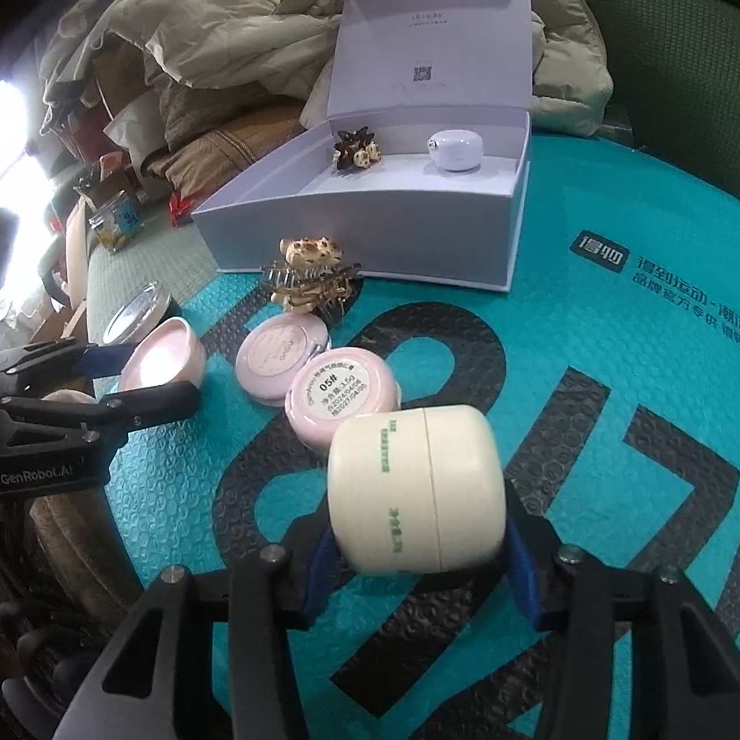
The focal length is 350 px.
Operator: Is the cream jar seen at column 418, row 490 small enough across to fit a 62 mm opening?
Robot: Yes
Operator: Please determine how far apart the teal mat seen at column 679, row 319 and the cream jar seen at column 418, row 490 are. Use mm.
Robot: Just about 189 mm.
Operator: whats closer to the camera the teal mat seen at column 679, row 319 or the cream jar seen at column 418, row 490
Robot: The cream jar is nearer.
